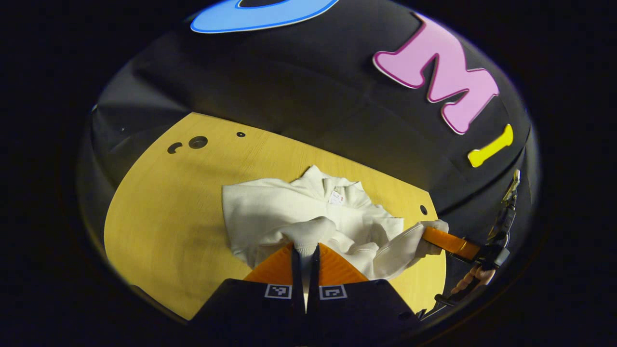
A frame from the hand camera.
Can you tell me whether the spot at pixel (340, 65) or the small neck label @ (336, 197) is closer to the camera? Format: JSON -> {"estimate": "spot at pixel (340, 65)"}
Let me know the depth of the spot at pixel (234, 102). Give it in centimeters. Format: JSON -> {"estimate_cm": 30.5}
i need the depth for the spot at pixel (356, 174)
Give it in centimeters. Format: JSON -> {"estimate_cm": 49.6}
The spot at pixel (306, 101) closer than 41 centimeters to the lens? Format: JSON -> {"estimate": true}
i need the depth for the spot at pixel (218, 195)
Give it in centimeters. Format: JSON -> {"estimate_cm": 29.6}
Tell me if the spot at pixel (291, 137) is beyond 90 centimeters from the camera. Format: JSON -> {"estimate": false}
